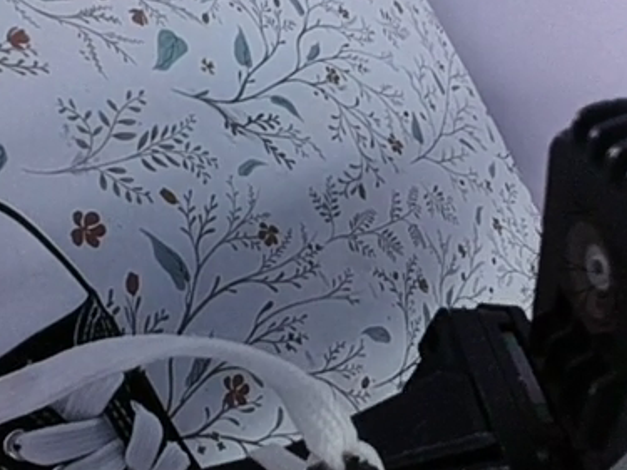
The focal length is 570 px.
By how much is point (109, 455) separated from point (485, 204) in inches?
17.83

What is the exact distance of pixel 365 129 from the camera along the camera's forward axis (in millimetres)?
417

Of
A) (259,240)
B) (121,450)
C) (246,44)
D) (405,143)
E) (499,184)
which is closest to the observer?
(121,450)

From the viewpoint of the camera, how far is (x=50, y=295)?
16.1 centimetres

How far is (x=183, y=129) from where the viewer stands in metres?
0.281

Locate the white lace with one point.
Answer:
[194,348]

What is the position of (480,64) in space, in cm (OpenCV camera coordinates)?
(20.8, -21.2, 66.9)

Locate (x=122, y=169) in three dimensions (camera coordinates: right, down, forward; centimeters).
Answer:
(-8.6, -2.9, 24.6)

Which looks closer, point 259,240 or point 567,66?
point 259,240

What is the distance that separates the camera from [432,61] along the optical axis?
0.571m

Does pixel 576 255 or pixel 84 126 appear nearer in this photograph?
pixel 576 255

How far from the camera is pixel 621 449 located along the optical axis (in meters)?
0.081

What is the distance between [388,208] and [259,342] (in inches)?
6.56

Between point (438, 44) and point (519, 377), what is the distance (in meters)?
0.547

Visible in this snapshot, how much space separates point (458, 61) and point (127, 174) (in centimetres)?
50.5

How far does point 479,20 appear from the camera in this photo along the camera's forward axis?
0.655 m

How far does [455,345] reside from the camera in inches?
5.45

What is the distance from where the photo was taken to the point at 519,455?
0.111 m
